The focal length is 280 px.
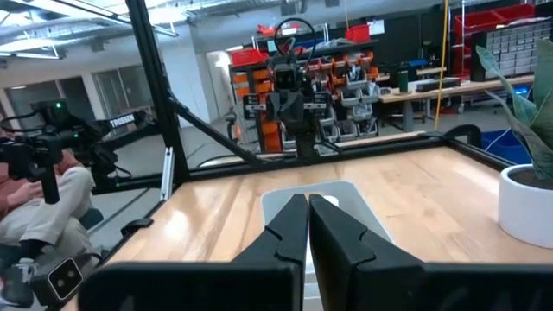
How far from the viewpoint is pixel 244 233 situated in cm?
48.3

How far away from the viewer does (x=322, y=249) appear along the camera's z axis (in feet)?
0.264

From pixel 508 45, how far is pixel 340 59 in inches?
48.21

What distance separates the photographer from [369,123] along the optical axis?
242.5cm

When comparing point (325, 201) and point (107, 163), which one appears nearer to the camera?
point (325, 201)

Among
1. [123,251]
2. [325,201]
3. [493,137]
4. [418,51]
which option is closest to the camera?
[325,201]

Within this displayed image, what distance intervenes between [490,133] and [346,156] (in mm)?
2564

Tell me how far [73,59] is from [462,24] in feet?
18.227

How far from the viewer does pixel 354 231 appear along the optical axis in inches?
2.85

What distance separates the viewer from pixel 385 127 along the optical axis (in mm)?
3000

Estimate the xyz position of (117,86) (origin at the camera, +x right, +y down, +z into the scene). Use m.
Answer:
(-2.616, -1.132, 4.495)

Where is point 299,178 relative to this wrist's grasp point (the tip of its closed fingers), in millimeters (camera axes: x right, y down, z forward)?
(42, 36, 578)

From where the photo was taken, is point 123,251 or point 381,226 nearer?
point 381,226

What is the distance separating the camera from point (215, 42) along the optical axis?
460.5 cm

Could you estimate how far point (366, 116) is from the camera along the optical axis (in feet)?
7.739

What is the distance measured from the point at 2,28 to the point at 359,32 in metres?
4.841

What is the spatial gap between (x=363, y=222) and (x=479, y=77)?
2679mm

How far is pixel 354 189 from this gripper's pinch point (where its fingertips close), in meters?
0.314

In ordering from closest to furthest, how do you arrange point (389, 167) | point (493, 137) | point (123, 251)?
point (123, 251), point (389, 167), point (493, 137)

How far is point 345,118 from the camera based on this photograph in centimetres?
242.2

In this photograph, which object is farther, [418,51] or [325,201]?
[418,51]

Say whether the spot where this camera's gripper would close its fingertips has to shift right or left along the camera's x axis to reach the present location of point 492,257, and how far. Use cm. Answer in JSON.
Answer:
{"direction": "right", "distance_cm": 25.1}

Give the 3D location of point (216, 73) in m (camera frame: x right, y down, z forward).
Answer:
(-1.044, -1.402, 4.724)

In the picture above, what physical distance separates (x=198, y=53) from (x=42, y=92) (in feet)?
8.176

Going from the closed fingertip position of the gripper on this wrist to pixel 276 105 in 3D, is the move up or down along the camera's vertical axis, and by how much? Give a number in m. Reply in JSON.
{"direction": "up", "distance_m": 0.120}

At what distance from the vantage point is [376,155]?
74.9cm

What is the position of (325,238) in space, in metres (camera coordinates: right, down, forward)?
(0.013, 0.023, 0.078)
